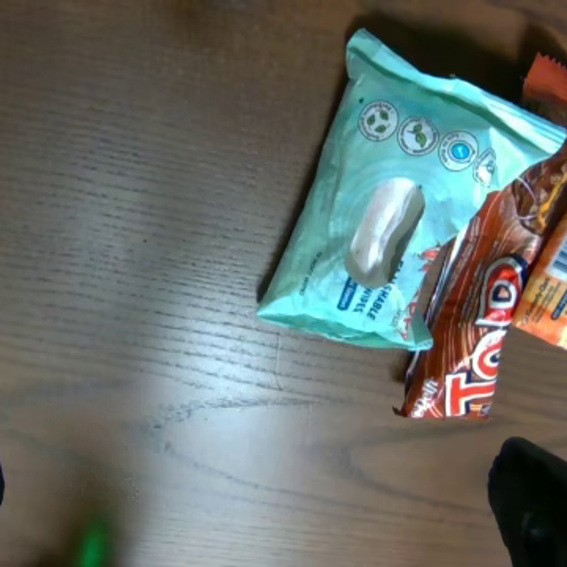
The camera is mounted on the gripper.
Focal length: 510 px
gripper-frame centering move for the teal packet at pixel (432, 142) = right by 66 millimetres; up by 38 millimetres
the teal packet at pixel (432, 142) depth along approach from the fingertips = 112 millimetres
